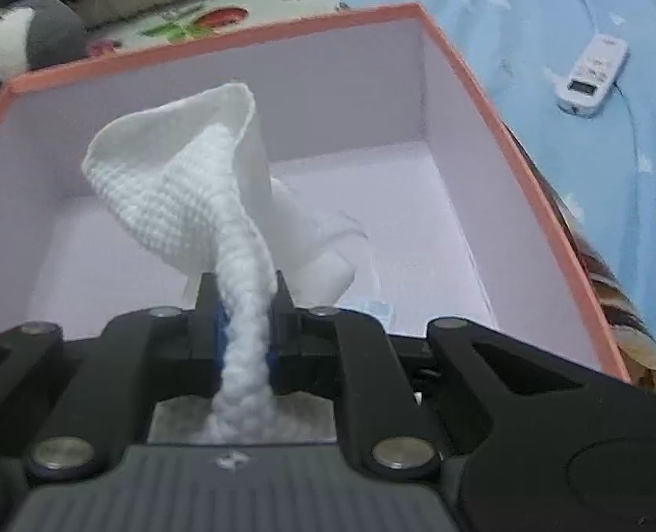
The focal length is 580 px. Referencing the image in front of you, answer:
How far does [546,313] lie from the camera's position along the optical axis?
245 mm

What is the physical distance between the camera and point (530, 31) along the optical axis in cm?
54.1

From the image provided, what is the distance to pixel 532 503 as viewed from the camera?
5.4cm

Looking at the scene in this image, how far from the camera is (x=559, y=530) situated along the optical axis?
0.050 m

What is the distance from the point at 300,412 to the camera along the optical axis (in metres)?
0.106

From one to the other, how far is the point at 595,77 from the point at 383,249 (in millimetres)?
267

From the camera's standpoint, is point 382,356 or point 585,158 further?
point 585,158

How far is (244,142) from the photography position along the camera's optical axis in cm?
14.6

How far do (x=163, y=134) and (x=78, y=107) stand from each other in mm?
263

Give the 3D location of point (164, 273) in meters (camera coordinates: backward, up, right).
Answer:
(-0.384, -0.006, -0.110)

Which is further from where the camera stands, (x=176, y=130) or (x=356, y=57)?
(x=356, y=57)

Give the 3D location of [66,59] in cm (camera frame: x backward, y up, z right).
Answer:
(-49.9, 19.7, -25.4)

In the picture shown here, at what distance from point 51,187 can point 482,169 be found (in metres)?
0.322

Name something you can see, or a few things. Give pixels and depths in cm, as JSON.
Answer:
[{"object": "remote", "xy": [594, 75], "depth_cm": 46.5}, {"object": "white knitted cloth", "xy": [195, 173], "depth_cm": 14.5}]

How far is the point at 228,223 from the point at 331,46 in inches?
10.99

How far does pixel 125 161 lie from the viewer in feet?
0.555

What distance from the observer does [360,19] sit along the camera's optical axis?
0.363m
